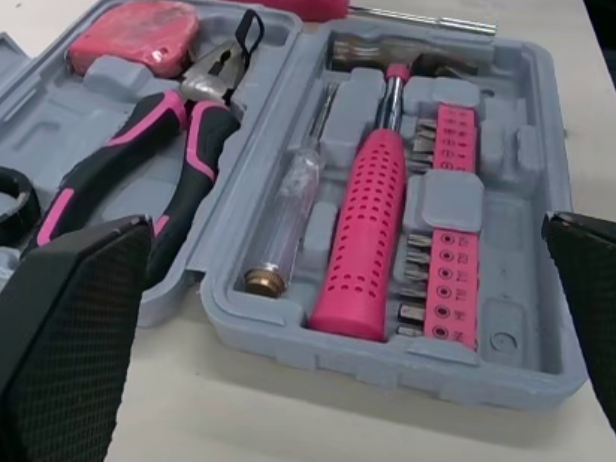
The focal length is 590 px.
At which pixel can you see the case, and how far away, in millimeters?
(263, 302), 188 millimeters

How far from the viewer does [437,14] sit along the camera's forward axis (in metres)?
0.36

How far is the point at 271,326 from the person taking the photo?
7.14 inches

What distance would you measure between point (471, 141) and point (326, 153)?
0.06 metres

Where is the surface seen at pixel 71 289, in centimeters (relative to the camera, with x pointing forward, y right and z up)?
(6.8, -2.7, -0.7)

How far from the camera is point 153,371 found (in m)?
0.20

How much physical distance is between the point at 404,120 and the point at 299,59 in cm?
6.4

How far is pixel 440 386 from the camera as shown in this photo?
0.578 ft

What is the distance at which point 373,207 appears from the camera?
0.708 ft

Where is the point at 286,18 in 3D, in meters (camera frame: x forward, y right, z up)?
(0.315, -0.012, 0.116)

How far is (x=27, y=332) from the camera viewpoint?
62mm

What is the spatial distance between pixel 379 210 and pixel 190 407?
0.303 ft

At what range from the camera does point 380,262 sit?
7.93 inches

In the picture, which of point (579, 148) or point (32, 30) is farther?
point (32, 30)

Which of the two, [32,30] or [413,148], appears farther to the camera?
[32,30]

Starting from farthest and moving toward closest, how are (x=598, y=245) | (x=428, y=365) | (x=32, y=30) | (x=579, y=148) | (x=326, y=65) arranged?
(x=32, y=30), (x=326, y=65), (x=579, y=148), (x=428, y=365), (x=598, y=245)

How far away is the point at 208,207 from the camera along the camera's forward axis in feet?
0.72

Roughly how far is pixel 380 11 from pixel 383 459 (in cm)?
27.3
